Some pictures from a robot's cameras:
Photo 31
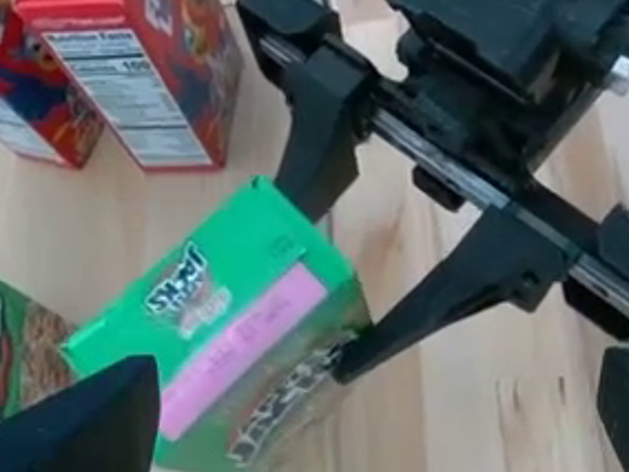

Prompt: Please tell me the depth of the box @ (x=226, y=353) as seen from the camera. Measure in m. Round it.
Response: About 0.18 meters

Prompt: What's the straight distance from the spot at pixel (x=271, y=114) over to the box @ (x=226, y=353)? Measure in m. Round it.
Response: About 0.20 meters

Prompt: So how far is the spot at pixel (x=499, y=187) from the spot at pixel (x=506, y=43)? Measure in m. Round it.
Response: About 0.06 meters

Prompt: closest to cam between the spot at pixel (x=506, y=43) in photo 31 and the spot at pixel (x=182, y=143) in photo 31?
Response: The spot at pixel (x=506, y=43) in photo 31

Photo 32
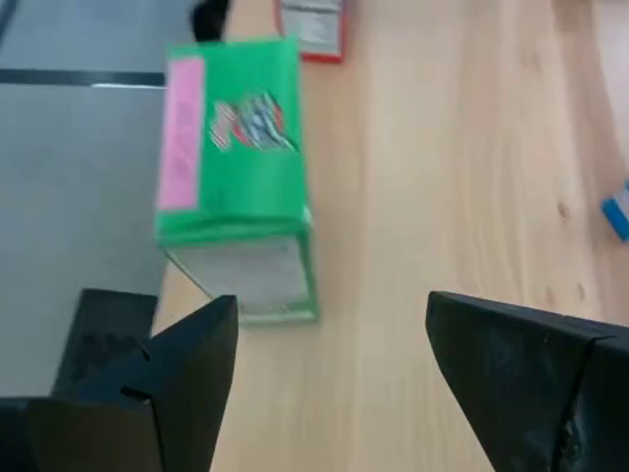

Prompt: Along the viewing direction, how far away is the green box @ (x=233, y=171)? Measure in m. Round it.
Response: About 0.11 meters

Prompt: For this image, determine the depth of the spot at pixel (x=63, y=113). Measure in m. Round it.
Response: About 1.46 meters

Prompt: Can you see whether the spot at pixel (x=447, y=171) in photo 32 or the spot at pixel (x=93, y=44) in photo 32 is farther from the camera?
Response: The spot at pixel (x=93, y=44) in photo 32

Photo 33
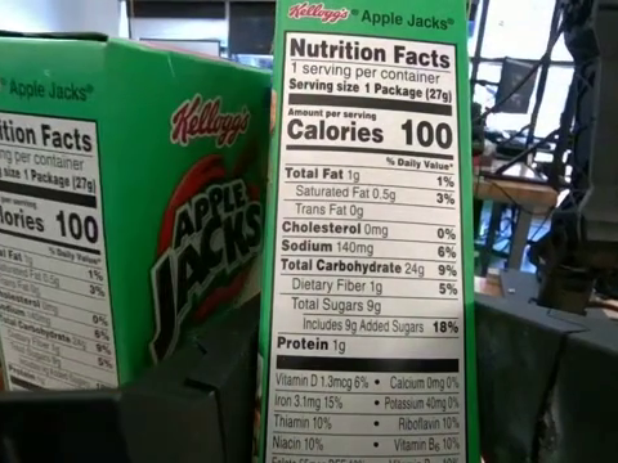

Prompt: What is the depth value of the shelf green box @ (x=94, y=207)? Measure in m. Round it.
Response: About 0.09 meters

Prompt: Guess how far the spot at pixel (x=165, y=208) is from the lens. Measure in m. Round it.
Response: About 0.10 meters

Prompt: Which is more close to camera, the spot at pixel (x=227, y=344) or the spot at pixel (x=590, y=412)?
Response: The spot at pixel (x=590, y=412)

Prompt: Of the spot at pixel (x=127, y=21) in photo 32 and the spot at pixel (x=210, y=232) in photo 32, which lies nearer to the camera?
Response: The spot at pixel (x=210, y=232) in photo 32

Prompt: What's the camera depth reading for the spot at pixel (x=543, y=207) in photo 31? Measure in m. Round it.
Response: About 0.24 meters

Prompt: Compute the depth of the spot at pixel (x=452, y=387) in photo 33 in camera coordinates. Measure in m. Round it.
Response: About 0.08 meters

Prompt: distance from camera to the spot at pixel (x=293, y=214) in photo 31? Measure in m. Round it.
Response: About 0.18 meters

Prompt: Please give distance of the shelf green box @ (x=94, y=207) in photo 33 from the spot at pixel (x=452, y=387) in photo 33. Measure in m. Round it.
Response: About 0.08 meters

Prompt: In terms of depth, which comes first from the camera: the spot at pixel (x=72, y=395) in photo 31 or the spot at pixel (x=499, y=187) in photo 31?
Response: The spot at pixel (x=72, y=395) in photo 31

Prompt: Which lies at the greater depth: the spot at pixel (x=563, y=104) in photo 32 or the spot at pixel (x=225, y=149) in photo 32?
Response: The spot at pixel (x=563, y=104) in photo 32

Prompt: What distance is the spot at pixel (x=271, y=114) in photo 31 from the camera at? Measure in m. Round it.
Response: About 0.36 meters

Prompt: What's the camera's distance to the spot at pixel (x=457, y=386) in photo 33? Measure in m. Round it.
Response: About 0.08 meters

